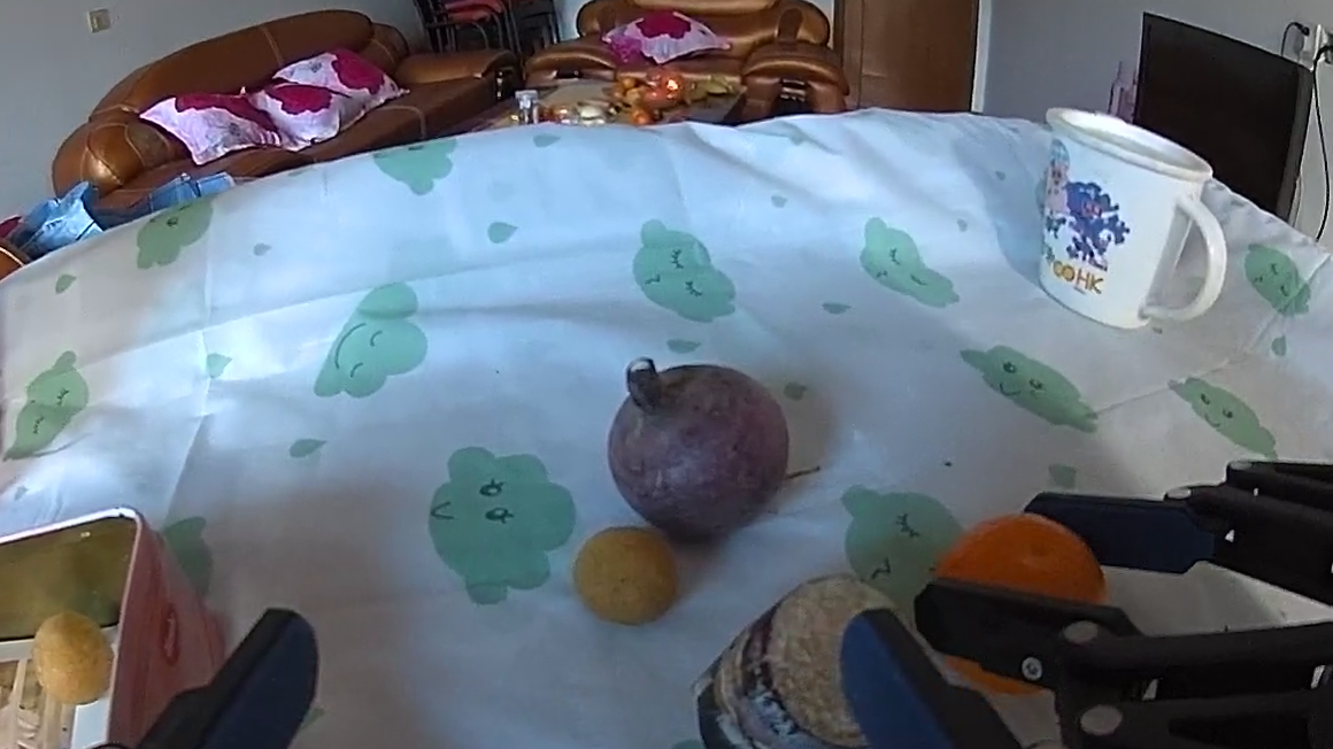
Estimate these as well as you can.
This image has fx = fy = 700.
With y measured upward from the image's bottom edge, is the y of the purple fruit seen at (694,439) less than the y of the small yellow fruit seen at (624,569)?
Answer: No
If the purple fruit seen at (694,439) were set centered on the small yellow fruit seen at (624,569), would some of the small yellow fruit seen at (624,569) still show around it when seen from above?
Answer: No
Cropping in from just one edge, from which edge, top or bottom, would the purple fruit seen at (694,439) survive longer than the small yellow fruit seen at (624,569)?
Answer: Bottom
